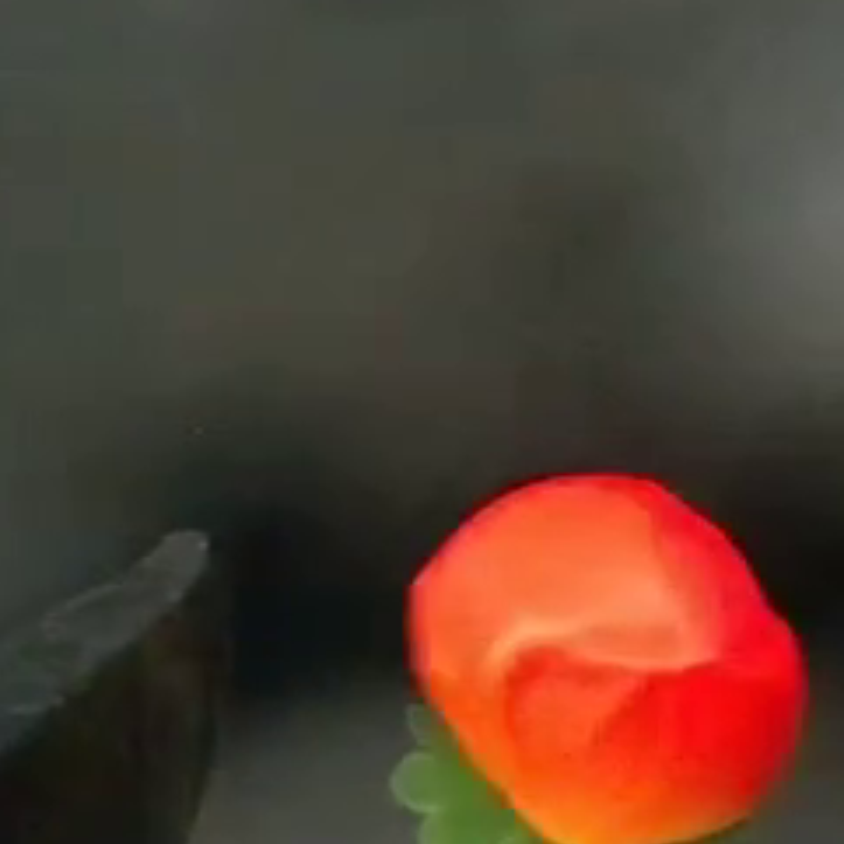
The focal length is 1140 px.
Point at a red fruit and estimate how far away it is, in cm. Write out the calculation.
Pixel: (611, 674)
Opposite edges: (497, 503), (724, 827)
Span in the image = sqrt((724 - 497)^2 + (827 - 503)^2) = 396 px
True span: about 3.1 cm
Depth = focal length * true span / span in the image = 1140 * 3.1 / 396 = 8.9 cm
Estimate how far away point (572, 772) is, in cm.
8.5
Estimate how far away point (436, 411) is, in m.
0.116
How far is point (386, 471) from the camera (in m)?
0.118
